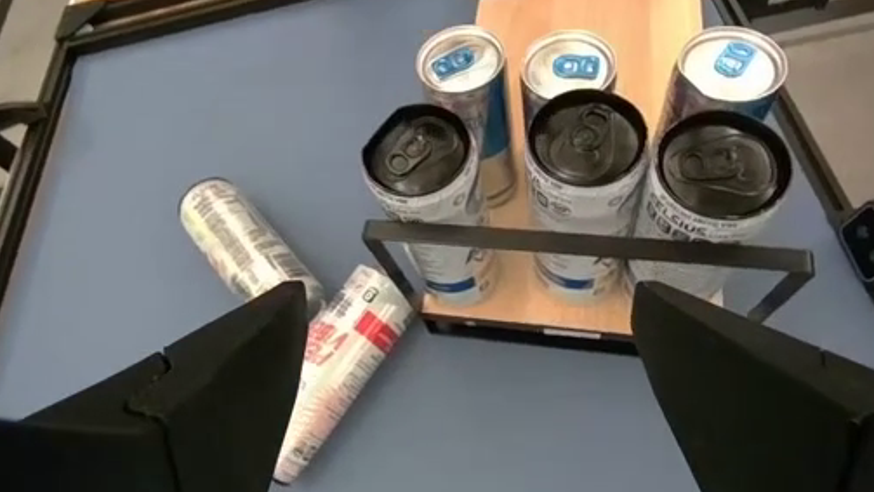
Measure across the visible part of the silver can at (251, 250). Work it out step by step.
True span ≈ 5.5 cm
Edge pixels: (222, 277), (274, 231)
Span in the image = √((274 − 222)² + (277 − 231)²) = 69 px
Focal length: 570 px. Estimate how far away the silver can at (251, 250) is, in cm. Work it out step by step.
Depth = focal length × true span ÷ span in the image = 570 × 5.5 ÷ 69 = 45.4 cm
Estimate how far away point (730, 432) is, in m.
0.08
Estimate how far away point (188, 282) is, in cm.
50.8
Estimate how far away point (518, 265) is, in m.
0.40
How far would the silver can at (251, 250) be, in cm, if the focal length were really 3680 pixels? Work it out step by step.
Depth = focal length × true span ÷ span in the image = 3680 × 5.5 ÷ 69 = 293.3 cm
